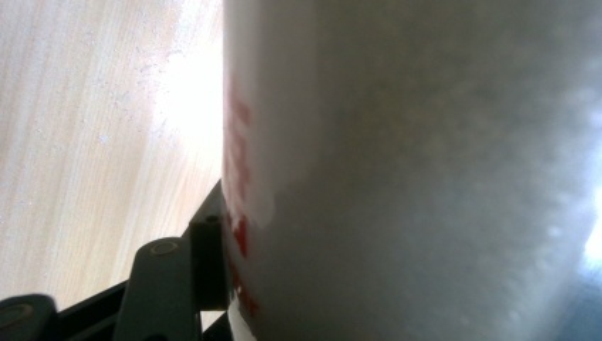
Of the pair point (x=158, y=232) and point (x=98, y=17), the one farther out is point (x=158, y=232).
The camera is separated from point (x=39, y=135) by fifteen centimetres.
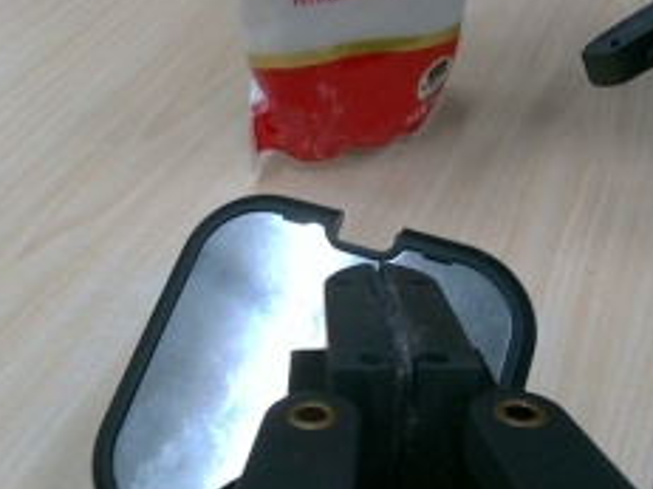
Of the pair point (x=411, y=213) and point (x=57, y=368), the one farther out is point (x=411, y=213).
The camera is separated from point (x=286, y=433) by seven centimetres.
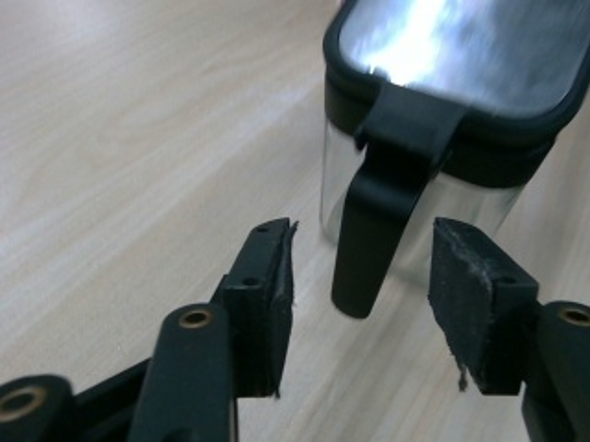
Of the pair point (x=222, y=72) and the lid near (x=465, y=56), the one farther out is point (x=222, y=72).
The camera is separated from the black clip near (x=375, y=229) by eleven centimetres.
